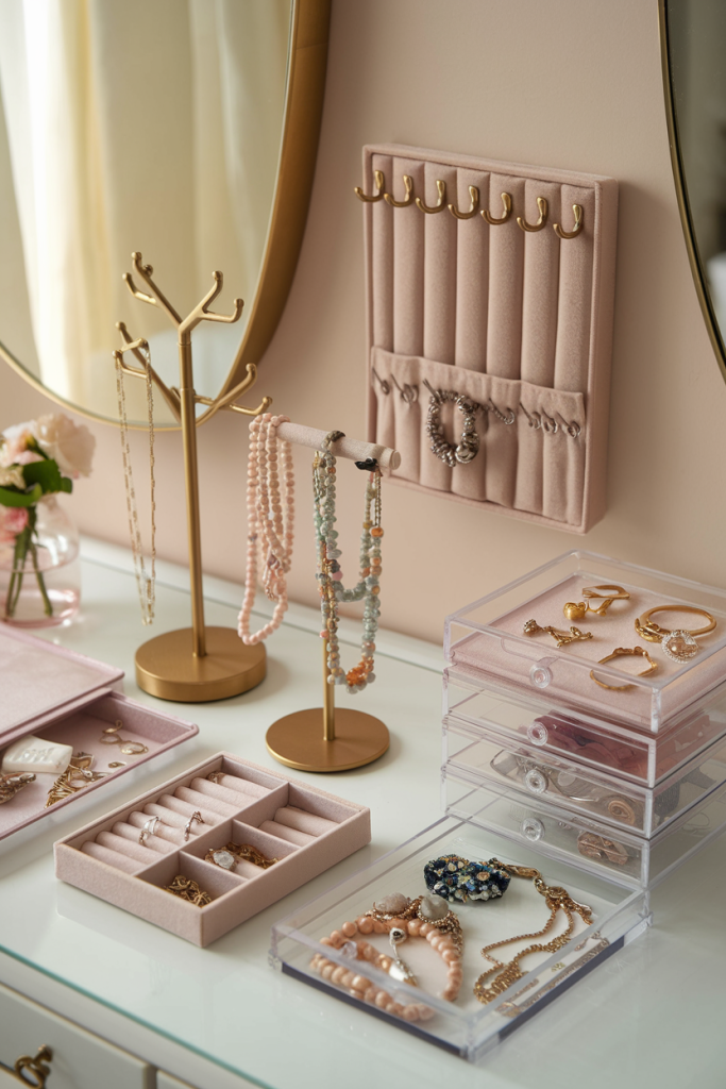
**Question:** Length of the gold jewelry tree stand at pixel (196,644) (longest side)? In m, please. Format: JSON
**Answer:** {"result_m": 0.31}

**Question:** What's the end-to-end length of the pink velvet ring tray at pixel (222,822)? In m, please. Format: JSON
**Answer:** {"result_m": 0.19}

**Question:** Given the gold jewelry tree stand at pixel (196,644) and the acrylic tray at pixel (479,932), return the one farther from the camera. Format: JSON
**Answer:** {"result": "gold jewelry tree stand"}

